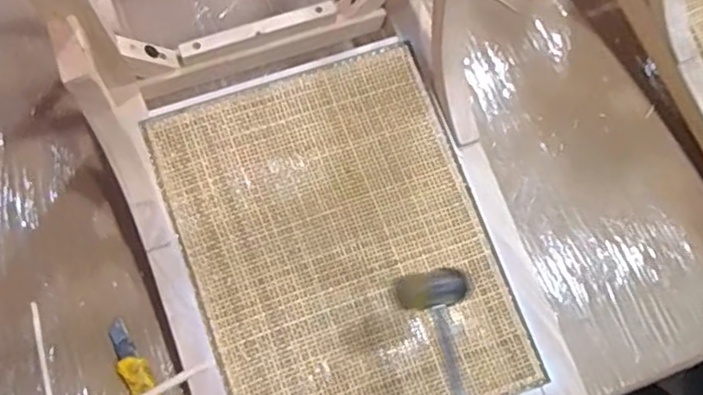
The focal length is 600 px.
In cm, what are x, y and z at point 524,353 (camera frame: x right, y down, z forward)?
(20.1, 18.4, 70.4)

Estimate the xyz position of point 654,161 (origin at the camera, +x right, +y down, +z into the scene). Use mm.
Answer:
(401, -46, 832)

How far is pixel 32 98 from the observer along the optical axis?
794mm

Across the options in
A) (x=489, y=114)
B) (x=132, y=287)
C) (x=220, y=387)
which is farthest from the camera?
(x=489, y=114)

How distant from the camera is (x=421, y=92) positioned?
2.509ft

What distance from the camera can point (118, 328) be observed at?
0.685 m

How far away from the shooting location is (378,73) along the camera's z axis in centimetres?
76.0

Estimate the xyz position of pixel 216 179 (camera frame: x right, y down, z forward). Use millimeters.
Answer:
(-161, -20, 699)

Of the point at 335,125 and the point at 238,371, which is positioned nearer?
the point at 238,371

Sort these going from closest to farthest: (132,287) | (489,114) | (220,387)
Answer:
(220,387) → (132,287) → (489,114)

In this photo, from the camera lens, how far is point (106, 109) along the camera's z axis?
60.8 cm

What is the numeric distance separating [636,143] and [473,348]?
14.76 inches

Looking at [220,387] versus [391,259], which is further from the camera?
[391,259]

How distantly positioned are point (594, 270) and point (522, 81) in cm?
28.1

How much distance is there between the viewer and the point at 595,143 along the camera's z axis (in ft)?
2.763

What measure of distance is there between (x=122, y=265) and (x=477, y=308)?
0.438 m

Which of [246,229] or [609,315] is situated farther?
[609,315]

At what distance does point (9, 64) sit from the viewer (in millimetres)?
814

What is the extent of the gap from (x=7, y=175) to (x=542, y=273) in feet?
2.296

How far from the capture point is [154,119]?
70.9 cm

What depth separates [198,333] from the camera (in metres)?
0.660

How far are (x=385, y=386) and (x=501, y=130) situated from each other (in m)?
0.382

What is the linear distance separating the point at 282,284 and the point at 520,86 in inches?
17.63
